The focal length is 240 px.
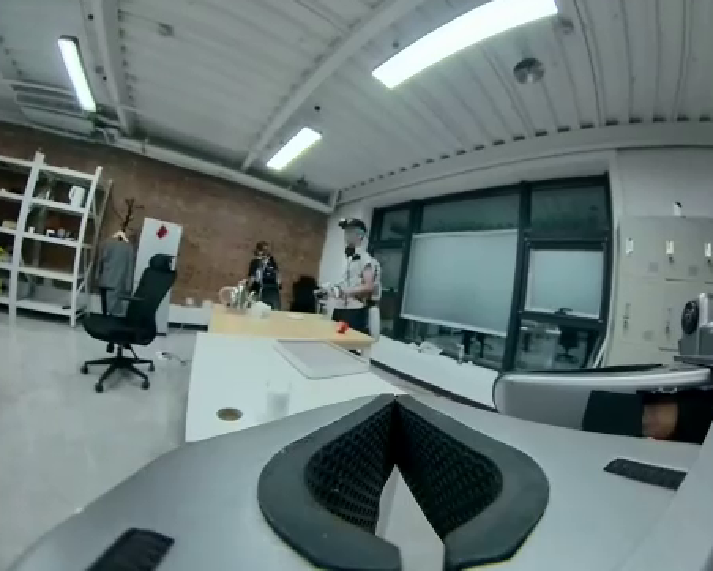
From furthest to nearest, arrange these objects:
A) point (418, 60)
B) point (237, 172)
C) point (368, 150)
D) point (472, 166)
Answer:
point (237, 172) > point (368, 150) > point (472, 166) > point (418, 60)

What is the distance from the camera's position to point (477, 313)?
2.63 meters

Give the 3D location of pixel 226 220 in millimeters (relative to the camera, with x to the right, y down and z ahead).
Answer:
(-2202, -1072, 3770)

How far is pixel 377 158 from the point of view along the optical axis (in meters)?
3.10

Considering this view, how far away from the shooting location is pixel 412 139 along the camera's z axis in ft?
8.20

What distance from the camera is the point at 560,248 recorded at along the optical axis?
193.9 cm

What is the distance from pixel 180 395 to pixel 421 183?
11.624 feet

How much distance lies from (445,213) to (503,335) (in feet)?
6.14

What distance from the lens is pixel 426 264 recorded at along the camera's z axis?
10.782 ft

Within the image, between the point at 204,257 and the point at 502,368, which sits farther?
the point at 204,257

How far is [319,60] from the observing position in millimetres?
1555

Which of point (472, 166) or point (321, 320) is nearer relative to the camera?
point (321, 320)

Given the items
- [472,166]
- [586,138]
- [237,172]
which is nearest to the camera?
[586,138]

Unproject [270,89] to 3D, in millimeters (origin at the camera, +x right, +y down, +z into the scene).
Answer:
(-931, -1960, 1973)

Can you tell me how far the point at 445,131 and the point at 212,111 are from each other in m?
2.80

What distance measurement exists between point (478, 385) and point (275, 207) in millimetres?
4244

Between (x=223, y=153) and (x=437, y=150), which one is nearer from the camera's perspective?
(x=437, y=150)

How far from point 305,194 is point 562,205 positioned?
4239 mm

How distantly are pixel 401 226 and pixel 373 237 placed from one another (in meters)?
0.62

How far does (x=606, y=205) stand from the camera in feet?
5.16

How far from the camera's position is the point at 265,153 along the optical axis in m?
3.37

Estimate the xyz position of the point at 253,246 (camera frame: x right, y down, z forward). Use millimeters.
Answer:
(-1826, -666, 4095)

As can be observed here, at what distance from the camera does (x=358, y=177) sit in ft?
12.44
